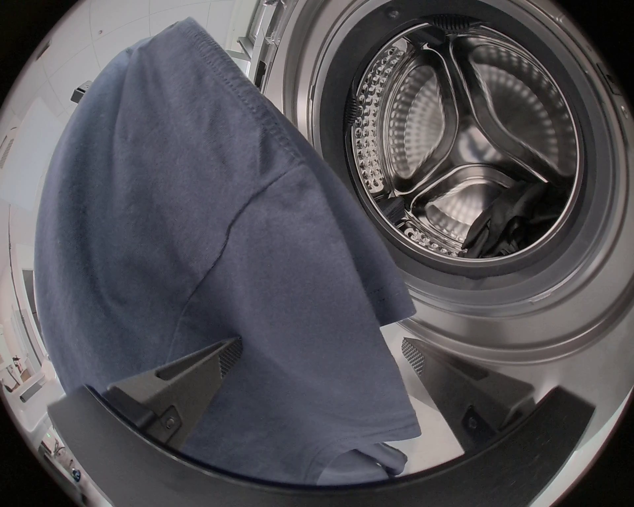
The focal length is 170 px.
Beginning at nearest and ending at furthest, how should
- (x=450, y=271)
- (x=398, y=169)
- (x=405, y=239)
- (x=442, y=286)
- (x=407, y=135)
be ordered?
(x=442, y=286), (x=450, y=271), (x=405, y=239), (x=407, y=135), (x=398, y=169)

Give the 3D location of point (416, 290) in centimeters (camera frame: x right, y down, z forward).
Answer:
(12.0, 4.6, 18.9)

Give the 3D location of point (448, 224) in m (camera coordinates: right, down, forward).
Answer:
(0.322, -0.070, 0.357)

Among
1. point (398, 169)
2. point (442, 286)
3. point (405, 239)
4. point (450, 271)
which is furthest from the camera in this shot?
point (398, 169)

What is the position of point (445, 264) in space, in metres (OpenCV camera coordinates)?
(0.171, 0.016, 0.197)

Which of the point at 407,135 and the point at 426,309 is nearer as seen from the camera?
the point at 426,309

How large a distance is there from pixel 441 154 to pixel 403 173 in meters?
0.126

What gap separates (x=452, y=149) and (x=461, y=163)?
0.037 m

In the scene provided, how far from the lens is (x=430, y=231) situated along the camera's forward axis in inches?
15.73

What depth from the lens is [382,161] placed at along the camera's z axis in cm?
43.5

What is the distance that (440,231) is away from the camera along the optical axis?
375 millimetres

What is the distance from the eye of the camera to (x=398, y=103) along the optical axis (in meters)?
0.311

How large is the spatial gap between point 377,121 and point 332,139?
26.9cm

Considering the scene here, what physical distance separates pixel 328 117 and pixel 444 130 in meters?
0.279

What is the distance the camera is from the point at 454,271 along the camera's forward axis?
0.182 meters

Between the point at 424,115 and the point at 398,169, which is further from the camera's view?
the point at 398,169

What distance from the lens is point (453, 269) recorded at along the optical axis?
18.4 cm

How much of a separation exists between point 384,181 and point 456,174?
201 mm

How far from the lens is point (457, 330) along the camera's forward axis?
153mm

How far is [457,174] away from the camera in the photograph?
11.63 inches

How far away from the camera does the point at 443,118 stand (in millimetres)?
252

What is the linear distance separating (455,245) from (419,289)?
0.845 feet
